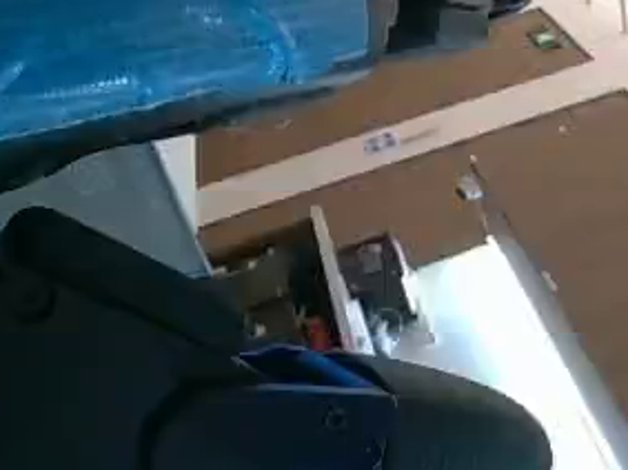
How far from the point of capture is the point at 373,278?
10.371 feet

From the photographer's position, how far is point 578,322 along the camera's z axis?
2613mm

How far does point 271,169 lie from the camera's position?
13.761ft

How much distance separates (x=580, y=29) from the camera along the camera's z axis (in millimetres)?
4443

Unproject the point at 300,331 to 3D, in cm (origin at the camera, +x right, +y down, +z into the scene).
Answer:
(-4.4, 36.1, 325.4)

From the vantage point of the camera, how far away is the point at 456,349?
9.605 feet

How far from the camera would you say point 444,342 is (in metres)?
2.96

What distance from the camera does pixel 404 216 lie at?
3536 mm

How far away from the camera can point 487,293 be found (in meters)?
3.09

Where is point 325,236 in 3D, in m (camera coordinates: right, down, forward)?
(0.050, 0.007, 3.505)

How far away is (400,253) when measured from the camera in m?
3.19

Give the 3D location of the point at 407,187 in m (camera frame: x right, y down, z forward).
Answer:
(0.402, -0.201, 3.706)
